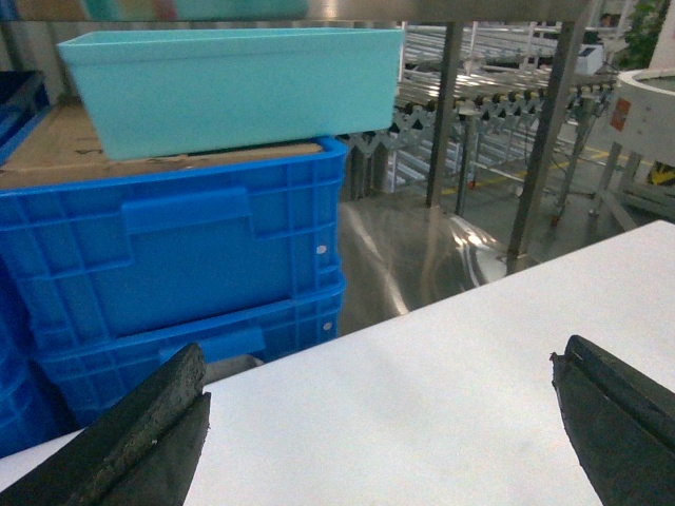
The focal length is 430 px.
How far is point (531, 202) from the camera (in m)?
1.077
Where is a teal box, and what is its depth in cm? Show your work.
Location: (232, 84)
Opposite edges: (81, 96), (396, 86)
Size in the image = √((396 − 81)² + (96 − 86)²) = 315 px
Physical size ≈ 32.0 cm
Distance from the camera = focal length × physical size ÷ size in the image = 430 × 32.0 ÷ 315 = 43.7 cm
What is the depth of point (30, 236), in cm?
36.9
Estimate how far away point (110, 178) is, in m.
0.375
